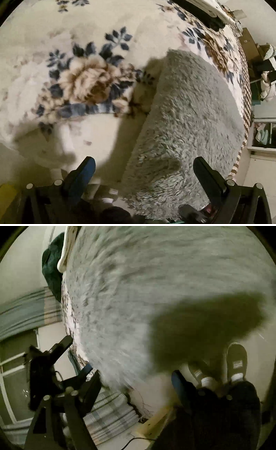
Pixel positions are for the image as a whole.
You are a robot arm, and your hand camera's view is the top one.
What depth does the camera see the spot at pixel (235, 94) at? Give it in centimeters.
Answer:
Approximately 34.8 centimeters.
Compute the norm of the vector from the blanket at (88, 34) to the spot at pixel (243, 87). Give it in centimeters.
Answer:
They're about 64.2 centimeters apart.
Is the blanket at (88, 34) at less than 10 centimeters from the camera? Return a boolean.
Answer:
false
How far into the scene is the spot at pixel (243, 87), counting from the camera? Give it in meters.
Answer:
0.403 meters or so.
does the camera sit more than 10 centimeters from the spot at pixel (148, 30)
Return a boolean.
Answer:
true
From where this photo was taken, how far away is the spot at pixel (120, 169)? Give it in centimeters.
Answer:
Depth: 21.5 centimeters.
